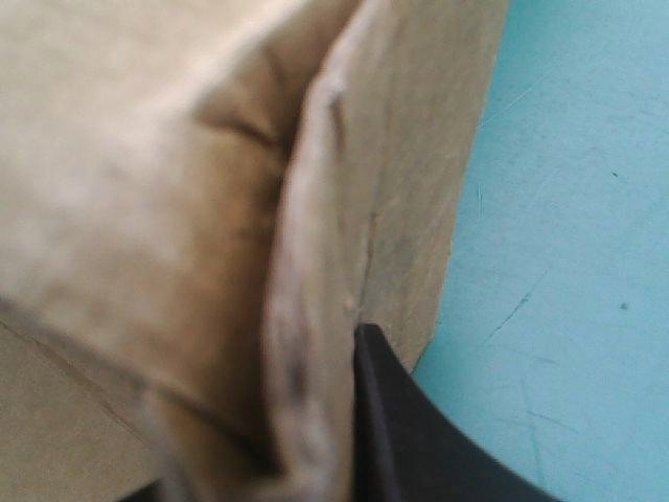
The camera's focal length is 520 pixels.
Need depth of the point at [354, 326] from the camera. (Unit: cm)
11.0 centimeters
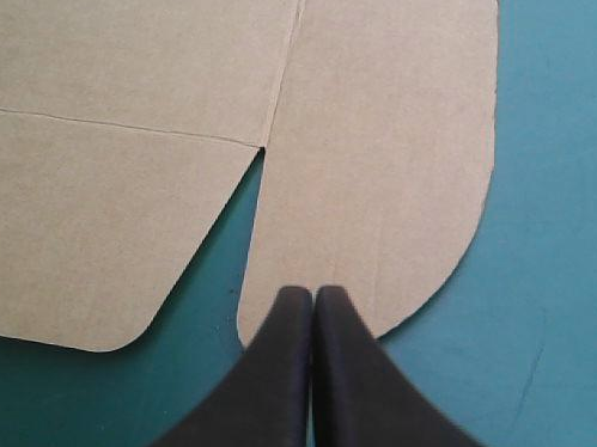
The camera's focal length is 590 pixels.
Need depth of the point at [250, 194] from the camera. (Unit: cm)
25.3 centimeters
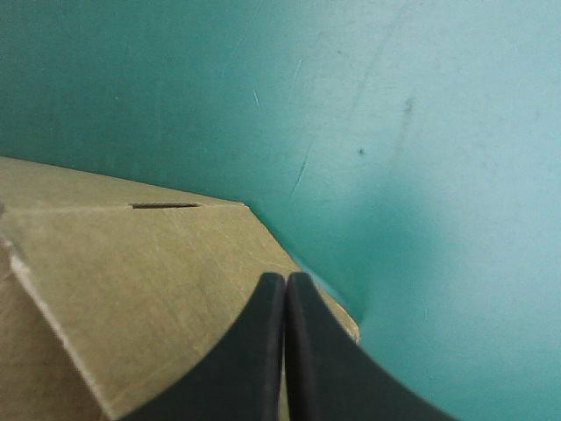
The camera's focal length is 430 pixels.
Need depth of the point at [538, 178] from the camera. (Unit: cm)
23.9 centimeters
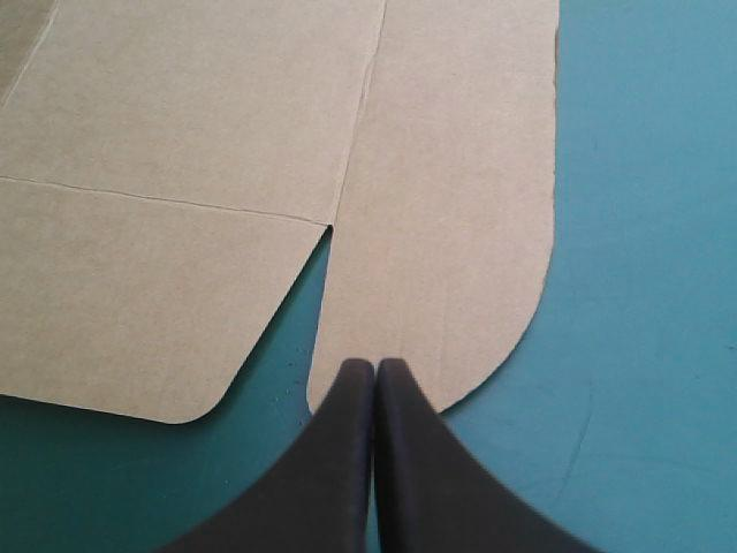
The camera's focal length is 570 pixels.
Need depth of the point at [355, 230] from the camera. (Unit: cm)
25.2 centimeters
